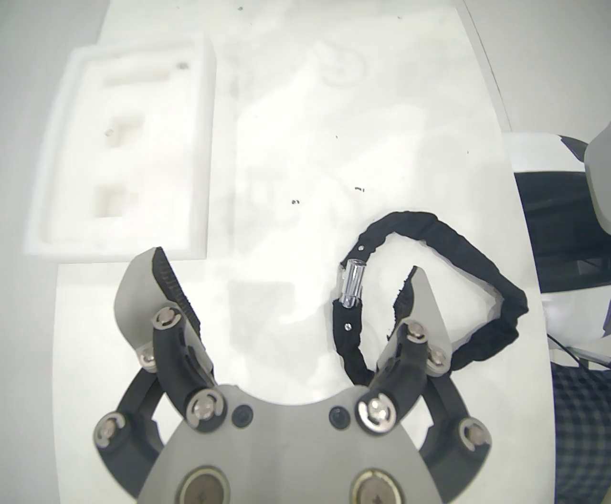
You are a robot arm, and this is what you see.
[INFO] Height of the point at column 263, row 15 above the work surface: 0.0 centimetres
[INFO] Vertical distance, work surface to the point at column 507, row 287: 2.0 centimetres
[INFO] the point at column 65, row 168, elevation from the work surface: 3.2 centimetres
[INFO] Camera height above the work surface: 26.3 centimetres
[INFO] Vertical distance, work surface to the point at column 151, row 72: 3.0 centimetres
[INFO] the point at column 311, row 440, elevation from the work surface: 20.2 centimetres
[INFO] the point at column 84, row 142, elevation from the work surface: 3.1 centimetres
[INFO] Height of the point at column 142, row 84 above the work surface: 3.0 centimetres
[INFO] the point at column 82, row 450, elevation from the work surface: 0.0 centimetres
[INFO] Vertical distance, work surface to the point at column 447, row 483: 19.9 centimetres
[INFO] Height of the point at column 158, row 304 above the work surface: 17.4 centimetres
